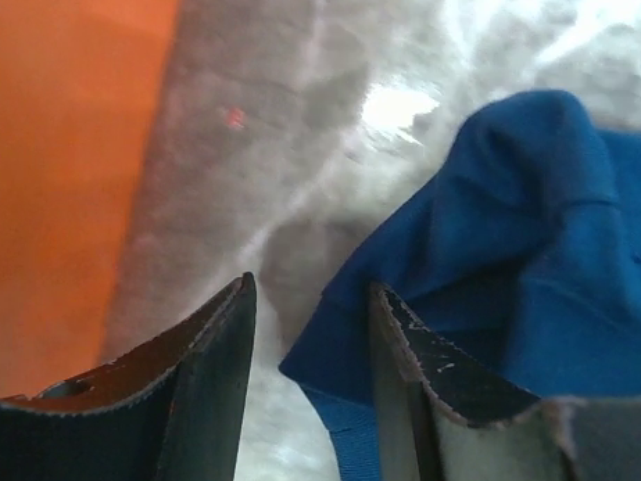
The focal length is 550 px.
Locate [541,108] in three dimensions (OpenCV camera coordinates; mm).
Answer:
(54, -32, 131)

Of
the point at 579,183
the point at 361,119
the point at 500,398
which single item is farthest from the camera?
the point at 361,119

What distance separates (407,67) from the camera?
14.2 cm

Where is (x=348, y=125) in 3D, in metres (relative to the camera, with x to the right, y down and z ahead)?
(0.008, -0.032, 0.149)

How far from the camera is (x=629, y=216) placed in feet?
0.42

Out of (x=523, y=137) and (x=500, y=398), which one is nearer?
(x=500, y=398)

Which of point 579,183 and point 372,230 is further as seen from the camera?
point 372,230

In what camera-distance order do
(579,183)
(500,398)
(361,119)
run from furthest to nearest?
(361,119), (579,183), (500,398)

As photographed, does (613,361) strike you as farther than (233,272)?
No

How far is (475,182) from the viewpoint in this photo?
0.14 m

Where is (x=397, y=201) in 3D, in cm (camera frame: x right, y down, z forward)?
(2.1, -1.1, 14.9)

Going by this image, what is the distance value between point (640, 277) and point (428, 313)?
5.3 cm

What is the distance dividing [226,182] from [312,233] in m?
0.03

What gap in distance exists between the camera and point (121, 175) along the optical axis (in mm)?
153

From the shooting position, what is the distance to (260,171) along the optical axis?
157 mm

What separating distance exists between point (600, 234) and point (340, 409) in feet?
0.29

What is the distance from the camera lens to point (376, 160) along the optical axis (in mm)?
148

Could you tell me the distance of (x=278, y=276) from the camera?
0.16m

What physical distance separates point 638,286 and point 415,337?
0.210ft

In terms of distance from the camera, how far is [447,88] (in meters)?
0.14

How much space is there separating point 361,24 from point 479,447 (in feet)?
0.40

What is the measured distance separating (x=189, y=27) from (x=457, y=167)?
0.281ft

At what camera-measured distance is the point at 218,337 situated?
102 millimetres
